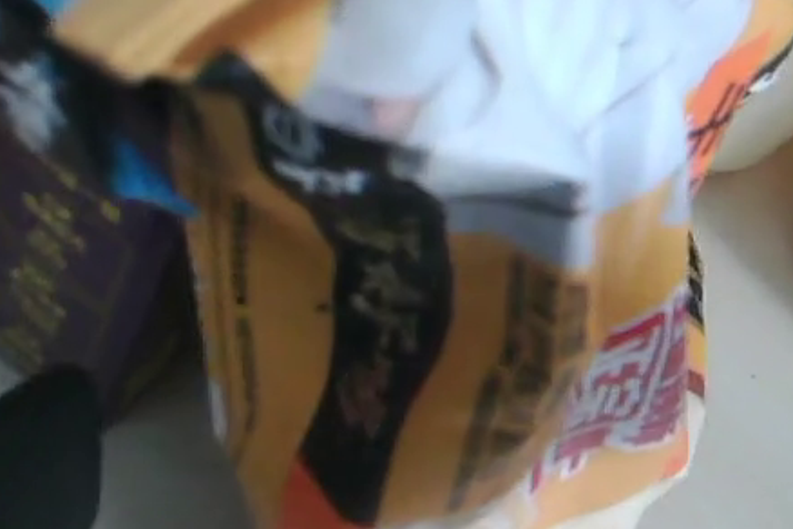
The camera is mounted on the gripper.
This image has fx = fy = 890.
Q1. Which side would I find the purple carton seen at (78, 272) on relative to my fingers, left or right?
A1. left

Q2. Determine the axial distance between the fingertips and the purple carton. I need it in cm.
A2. 2

